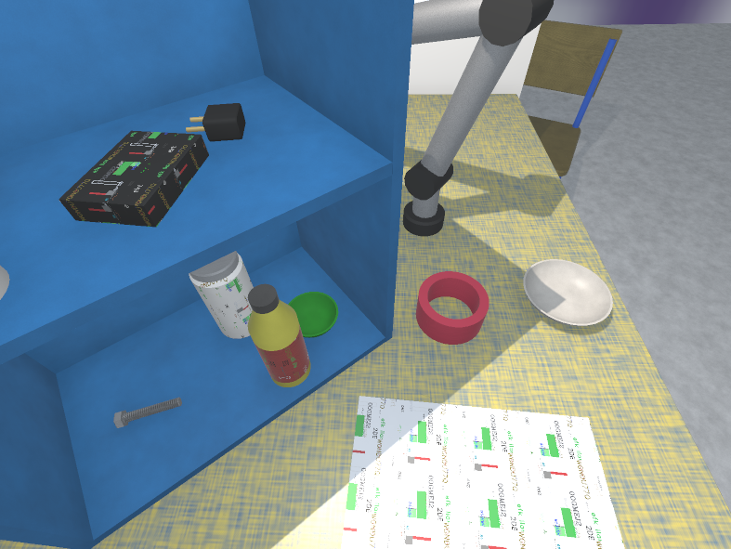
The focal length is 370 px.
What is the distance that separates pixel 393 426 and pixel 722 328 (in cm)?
179.7

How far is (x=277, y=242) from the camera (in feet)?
2.058

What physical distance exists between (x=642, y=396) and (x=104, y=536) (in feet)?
2.198

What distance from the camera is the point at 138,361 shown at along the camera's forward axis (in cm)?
52.8

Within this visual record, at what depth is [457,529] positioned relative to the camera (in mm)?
403

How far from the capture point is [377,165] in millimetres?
318

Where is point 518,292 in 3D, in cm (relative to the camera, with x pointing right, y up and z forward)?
(25.2, -2.9, 61.0)

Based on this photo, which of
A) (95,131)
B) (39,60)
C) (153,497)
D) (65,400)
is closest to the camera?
(39,60)

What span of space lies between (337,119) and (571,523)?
0.494m

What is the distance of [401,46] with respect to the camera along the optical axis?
25.4 cm

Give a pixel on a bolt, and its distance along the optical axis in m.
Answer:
[142,412], 0.467 m

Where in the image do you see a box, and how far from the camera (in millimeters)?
(137, 179), 276 millimeters

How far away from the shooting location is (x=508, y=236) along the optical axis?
0.695 meters

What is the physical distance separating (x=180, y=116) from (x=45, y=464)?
0.391 meters

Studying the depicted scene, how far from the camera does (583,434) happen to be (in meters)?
0.464

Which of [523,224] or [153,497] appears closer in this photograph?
[153,497]

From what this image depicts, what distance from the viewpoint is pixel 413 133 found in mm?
943

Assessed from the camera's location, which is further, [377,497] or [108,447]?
[108,447]

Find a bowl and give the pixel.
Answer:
[567, 293]

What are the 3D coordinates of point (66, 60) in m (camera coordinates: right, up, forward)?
(-0.268, 0.192, 0.332)
